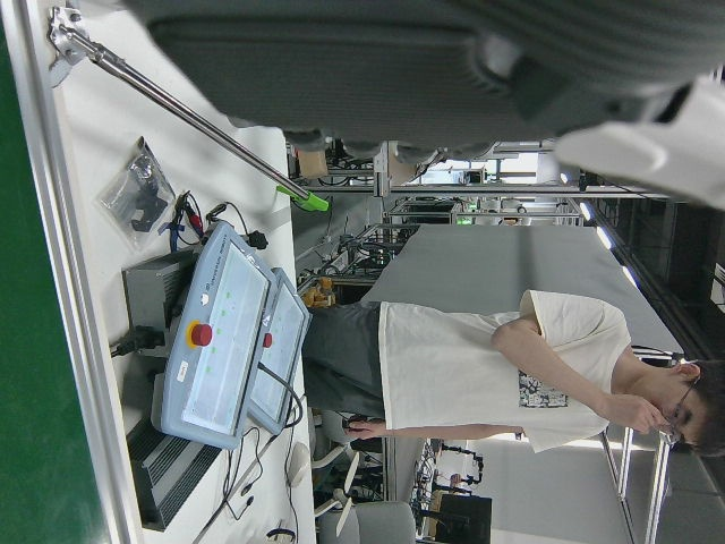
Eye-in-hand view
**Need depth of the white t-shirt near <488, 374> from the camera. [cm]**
129 centimeters

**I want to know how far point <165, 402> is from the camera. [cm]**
64 centimeters

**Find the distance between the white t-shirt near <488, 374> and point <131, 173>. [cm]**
93 centimeters

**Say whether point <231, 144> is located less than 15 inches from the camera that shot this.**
no

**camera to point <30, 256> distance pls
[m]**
0.24 meters

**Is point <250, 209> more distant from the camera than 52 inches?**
no

